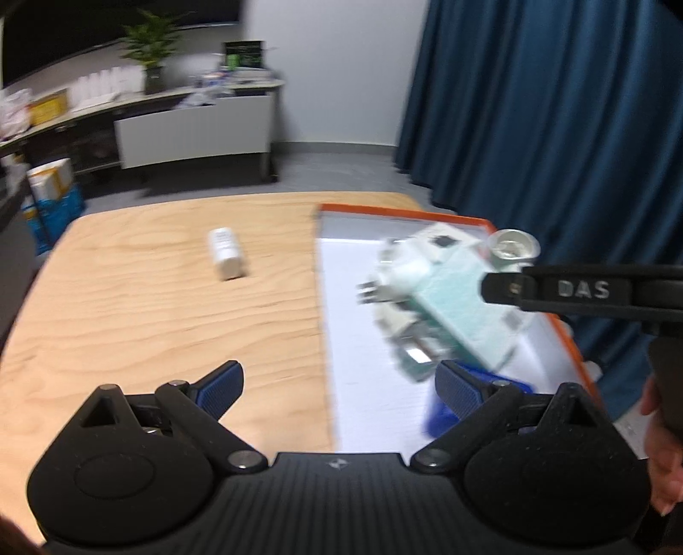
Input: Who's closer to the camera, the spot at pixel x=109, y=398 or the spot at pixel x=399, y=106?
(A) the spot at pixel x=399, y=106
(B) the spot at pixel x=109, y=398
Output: B
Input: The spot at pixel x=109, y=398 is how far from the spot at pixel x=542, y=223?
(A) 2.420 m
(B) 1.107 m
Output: B
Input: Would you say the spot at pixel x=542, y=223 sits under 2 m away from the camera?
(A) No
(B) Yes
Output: B
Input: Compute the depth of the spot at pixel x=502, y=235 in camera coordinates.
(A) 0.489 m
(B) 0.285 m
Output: B
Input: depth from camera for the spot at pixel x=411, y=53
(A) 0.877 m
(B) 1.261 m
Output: B
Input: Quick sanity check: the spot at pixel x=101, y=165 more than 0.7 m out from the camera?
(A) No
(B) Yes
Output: B
